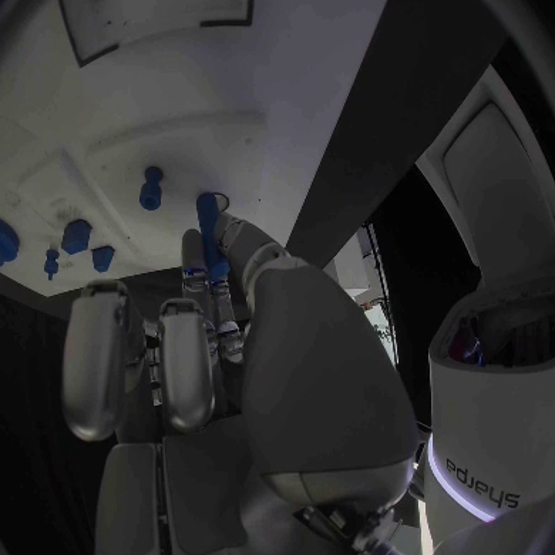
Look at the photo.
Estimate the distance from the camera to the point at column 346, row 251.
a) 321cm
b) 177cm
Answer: b) 177cm
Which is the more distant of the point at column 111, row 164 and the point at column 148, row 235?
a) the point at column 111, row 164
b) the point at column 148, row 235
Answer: b) the point at column 148, row 235
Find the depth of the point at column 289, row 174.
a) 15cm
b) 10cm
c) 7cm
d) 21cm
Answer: a) 15cm
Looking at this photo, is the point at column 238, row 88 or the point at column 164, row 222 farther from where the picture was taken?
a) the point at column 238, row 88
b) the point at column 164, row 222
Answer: b) the point at column 164, row 222
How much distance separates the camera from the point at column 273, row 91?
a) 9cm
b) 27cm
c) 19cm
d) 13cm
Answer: a) 9cm
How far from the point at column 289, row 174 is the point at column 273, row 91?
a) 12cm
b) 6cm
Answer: b) 6cm
